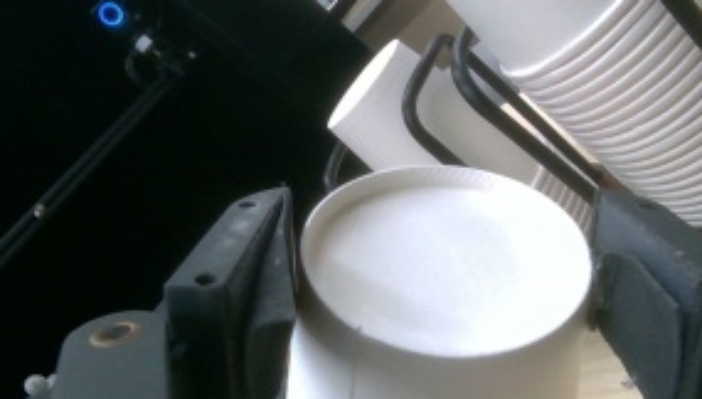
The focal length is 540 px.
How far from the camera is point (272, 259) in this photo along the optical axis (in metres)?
0.087

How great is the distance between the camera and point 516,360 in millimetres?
79

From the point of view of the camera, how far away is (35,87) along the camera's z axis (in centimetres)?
134.9

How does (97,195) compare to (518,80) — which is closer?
(518,80)

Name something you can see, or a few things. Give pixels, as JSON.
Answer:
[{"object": "small blue ring light", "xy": [112, 13]}]

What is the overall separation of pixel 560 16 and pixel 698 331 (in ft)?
0.409

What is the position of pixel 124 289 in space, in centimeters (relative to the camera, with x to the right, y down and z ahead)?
(-57.4, 22.9, 141.6)

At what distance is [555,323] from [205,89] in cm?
153.7

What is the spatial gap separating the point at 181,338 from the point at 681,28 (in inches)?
6.66

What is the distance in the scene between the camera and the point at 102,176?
142.0 centimetres

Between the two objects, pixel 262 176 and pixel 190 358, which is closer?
pixel 190 358

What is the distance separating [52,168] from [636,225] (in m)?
1.501

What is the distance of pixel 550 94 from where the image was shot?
0.185 meters

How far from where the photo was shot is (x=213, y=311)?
69 mm

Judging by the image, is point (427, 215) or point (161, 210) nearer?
point (427, 215)

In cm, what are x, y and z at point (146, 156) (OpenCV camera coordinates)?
(-54.1, -11.6, 147.0)

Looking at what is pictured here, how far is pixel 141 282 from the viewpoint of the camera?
56.39 inches

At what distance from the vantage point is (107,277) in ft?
4.607
